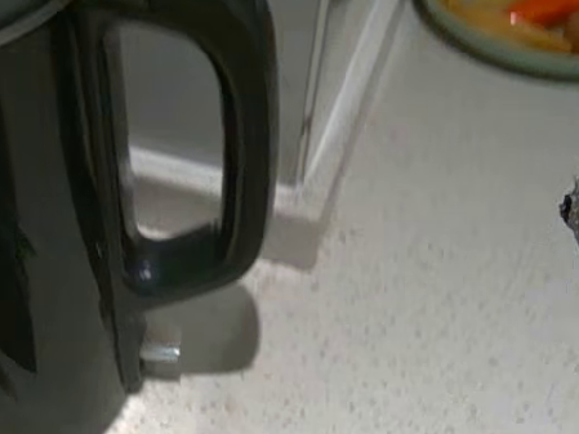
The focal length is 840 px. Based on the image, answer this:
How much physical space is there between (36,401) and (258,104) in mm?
153

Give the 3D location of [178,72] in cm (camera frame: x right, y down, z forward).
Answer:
(-5.5, -7.1, 40.9)

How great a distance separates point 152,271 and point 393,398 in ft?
0.477

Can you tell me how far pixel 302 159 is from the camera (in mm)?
432

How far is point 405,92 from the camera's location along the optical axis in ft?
1.917

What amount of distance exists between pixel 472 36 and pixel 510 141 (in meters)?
0.092

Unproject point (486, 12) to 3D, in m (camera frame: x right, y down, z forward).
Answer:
(0.137, -0.146, 0.622)

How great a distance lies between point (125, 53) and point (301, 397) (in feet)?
0.620

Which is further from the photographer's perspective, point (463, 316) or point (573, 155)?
point (573, 155)

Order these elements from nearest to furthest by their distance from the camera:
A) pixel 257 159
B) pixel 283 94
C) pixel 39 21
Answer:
pixel 39 21, pixel 257 159, pixel 283 94

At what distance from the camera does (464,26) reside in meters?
0.609

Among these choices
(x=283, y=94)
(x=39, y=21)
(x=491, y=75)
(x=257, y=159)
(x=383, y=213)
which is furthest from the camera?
(x=491, y=75)

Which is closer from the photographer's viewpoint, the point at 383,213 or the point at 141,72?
the point at 141,72

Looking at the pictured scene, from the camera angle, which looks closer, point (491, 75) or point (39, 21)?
point (39, 21)

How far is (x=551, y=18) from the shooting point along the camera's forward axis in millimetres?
616

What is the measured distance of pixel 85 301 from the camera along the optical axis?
12.53 inches

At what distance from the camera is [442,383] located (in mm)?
423

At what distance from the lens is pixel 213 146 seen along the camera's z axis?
1.428ft

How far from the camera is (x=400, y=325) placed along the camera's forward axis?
446 millimetres

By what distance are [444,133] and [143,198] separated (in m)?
0.210

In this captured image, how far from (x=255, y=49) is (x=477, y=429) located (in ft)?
0.769

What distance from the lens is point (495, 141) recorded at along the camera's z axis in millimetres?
558

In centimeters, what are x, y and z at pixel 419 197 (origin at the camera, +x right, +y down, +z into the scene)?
(7.5, -1.1, 51.4)
